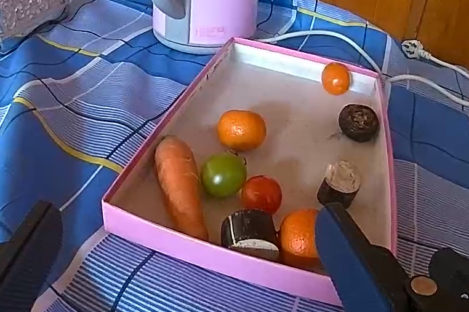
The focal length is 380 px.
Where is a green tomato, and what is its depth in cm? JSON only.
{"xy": [223, 176], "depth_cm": 26.0}
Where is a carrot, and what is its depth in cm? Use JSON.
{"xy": [178, 186], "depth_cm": 25.0}
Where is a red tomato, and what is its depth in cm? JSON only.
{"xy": [261, 192], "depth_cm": 25.3}
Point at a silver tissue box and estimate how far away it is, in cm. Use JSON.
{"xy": [7, 3], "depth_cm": 44.7}
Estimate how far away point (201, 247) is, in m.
0.205
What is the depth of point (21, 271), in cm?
7.8
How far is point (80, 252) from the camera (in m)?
0.221
